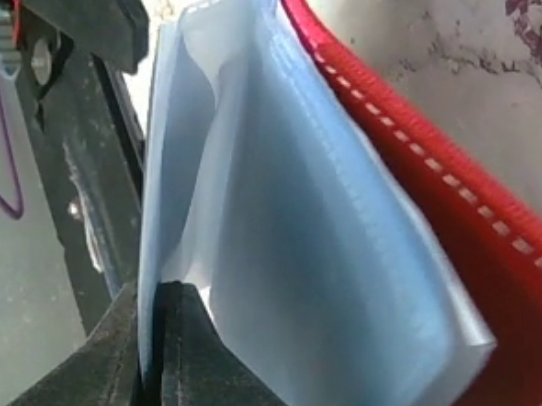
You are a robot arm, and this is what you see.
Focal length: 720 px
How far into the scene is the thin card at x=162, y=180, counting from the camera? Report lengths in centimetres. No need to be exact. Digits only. 13
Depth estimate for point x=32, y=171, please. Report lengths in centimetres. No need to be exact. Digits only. 53
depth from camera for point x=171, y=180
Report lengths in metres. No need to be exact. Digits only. 0.14
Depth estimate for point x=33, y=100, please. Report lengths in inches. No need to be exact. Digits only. 20
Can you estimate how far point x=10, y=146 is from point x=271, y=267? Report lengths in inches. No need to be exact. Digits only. 18
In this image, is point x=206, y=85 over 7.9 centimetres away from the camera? yes
